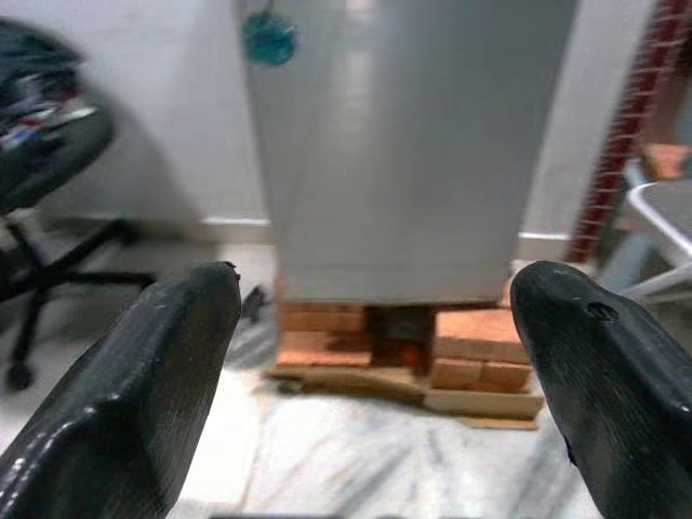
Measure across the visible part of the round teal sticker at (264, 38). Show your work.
Physical size ≈ 7.4 cm
Edge pixels: (242, 38), (296, 38)
Size in the image = 296 - 242 = 54 px
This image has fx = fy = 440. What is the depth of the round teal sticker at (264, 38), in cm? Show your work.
Depth = focal length · physical size / size in the image = 440 · 7.4 / 54 = 60.3 cm
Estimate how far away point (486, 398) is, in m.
0.877
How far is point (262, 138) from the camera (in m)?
0.689
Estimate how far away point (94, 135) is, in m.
0.990
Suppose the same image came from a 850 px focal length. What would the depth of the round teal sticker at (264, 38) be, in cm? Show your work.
Depth = focal length · physical size / size in the image = 850 · 7.4 / 54 = 116.5 cm
